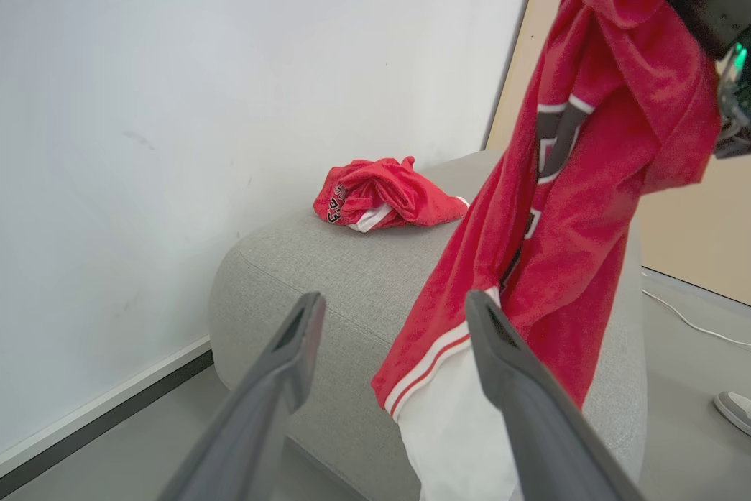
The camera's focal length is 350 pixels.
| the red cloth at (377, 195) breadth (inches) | 3.7 |
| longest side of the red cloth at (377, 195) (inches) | 7.1 |
